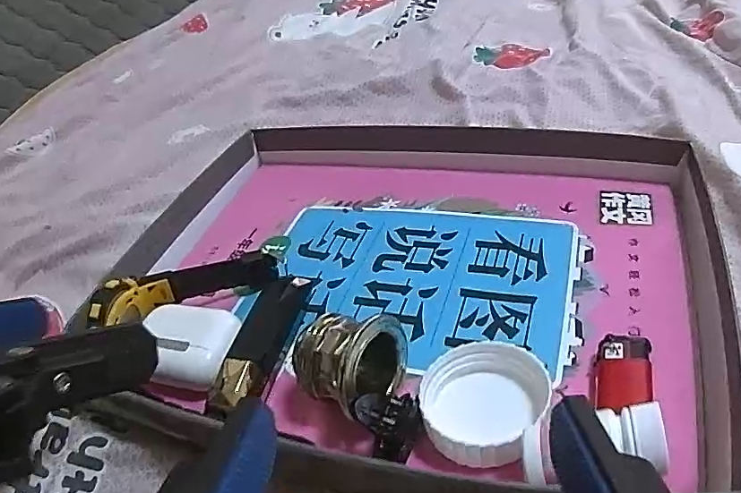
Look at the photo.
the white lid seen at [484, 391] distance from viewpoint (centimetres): 20.7
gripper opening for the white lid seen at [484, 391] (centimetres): 4.9
